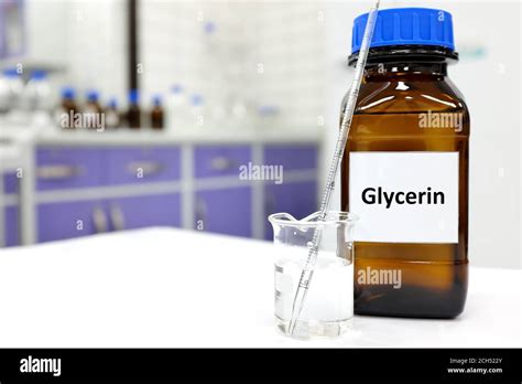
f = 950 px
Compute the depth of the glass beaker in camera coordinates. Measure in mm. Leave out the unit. 518
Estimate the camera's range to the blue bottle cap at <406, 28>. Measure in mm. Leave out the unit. 535
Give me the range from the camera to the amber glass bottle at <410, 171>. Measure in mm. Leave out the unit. 540
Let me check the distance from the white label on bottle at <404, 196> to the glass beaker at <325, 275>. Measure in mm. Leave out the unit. 68
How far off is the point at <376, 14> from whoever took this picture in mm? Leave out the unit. 531
